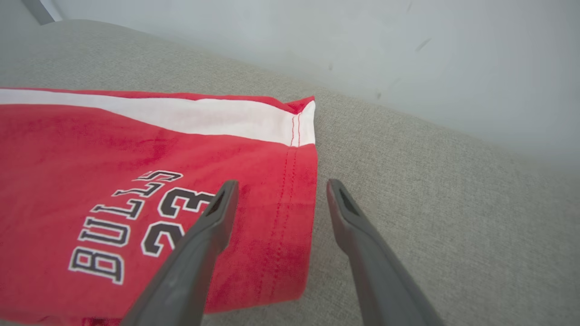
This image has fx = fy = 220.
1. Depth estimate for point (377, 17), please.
26.7 centimetres
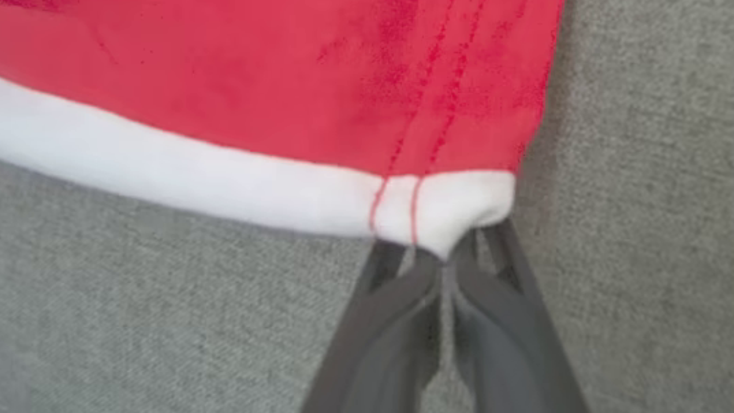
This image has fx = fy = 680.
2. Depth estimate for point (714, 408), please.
9.7 centimetres
